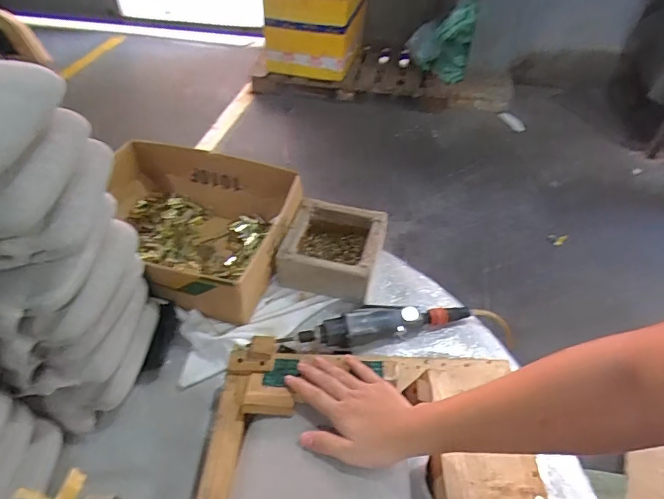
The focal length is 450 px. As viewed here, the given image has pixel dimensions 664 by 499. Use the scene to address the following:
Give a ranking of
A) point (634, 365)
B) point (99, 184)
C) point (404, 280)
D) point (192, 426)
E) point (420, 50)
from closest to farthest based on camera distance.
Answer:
point (634, 365) → point (99, 184) → point (192, 426) → point (404, 280) → point (420, 50)

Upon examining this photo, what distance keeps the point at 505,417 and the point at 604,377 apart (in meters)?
0.099

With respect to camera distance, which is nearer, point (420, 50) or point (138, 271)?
point (138, 271)

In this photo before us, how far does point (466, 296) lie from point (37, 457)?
1.538m

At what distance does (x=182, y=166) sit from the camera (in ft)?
3.206

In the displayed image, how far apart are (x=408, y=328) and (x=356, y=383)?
186mm

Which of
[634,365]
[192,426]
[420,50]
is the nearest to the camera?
[634,365]

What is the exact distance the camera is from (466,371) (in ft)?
2.237

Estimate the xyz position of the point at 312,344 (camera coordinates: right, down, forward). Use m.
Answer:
(-0.030, 0.151, 0.718)

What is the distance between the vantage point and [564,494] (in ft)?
1.898

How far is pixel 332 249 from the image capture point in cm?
87.5

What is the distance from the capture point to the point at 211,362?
70.5 centimetres

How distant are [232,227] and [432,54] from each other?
2.130m

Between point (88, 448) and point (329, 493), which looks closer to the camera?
point (329, 493)

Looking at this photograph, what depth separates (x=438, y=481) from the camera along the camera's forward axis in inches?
21.04

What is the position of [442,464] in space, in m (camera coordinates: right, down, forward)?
(0.131, 0.255, 0.536)

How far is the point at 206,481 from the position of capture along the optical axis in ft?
1.750

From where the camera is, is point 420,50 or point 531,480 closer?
point 531,480

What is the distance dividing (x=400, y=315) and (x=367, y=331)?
2.39 inches

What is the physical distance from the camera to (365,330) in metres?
0.710

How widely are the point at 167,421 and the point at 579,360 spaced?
53.0 cm

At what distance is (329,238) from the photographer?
887 millimetres

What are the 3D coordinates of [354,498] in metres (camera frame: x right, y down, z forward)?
(0.026, 0.278, 0.506)
